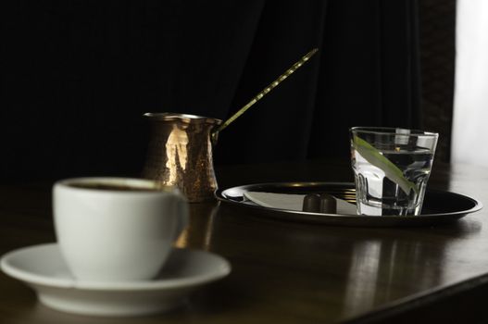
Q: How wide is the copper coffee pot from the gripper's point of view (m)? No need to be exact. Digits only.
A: 0.1
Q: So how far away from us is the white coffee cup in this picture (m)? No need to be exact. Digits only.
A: 0.9
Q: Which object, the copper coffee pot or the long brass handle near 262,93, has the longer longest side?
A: copper coffee pot
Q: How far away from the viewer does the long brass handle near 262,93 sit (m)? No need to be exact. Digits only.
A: 1.4
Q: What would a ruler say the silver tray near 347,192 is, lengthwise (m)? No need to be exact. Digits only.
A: 0.3
